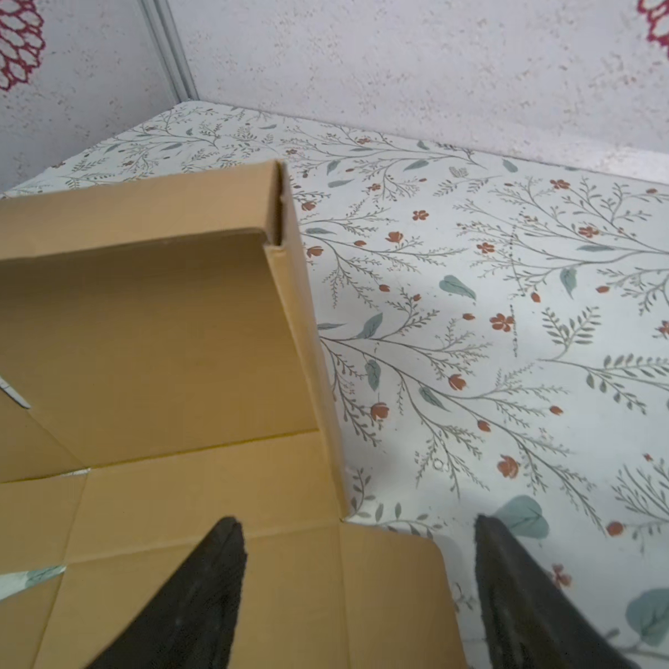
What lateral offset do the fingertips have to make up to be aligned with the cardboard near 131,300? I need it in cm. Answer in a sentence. The lateral shift required before the jaws line up with the cardboard near 131,300 is 9.0 centimetres to the left.
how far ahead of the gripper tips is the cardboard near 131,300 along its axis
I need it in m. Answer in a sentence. Counting only the direction the gripper points, the cardboard near 131,300 is ahead of the jaw tips by 0.072 metres.
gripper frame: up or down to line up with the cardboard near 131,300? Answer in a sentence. In the gripper's own frame, pointing straight at the cardboard near 131,300 requires the gripper to move up.
